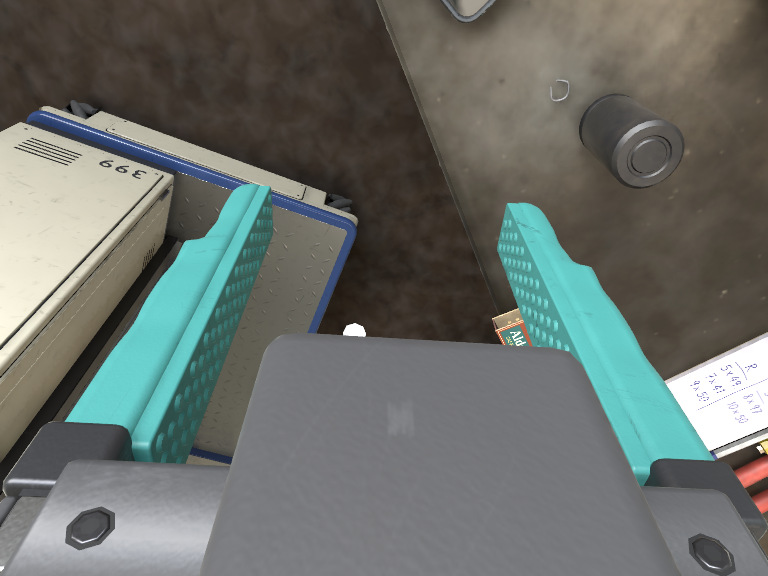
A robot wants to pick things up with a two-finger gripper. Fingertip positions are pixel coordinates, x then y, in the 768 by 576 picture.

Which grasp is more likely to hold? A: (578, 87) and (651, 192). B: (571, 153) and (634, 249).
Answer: A

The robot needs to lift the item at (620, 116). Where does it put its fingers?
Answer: [[586, 178], [667, 91]]

